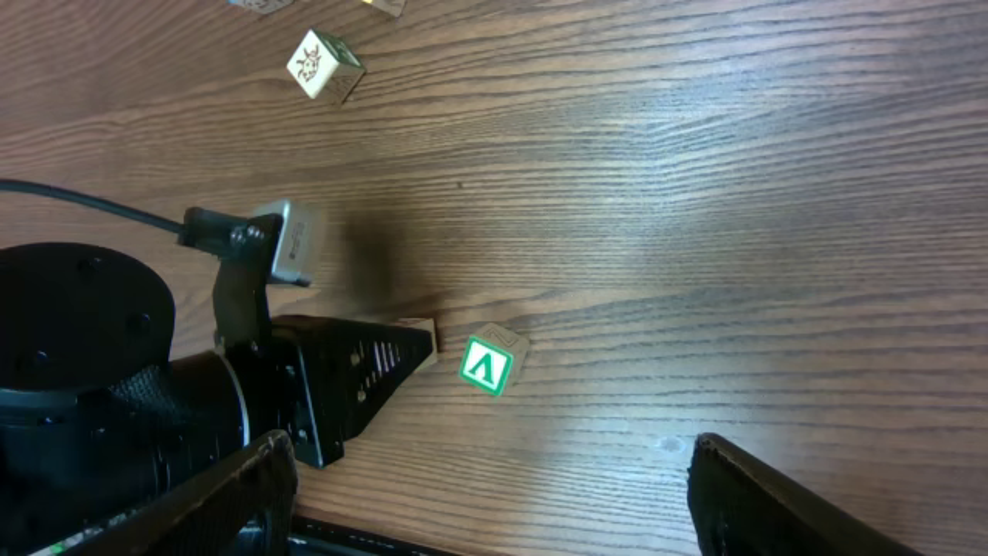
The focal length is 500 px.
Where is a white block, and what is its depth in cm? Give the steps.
Pixel: (328, 70)
Endpoints: (305, 93), (343, 42)
Apparent size = sqrt((343 - 305)^2 + (93 - 42)^2) = 64 px
True size ≈ 4.2 cm
Distance = focal length * true size / apparent size = 500 * 4.2 / 64 = 32.8 cm
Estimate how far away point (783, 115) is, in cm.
24.2
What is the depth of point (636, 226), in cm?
28.0
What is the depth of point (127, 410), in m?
0.191
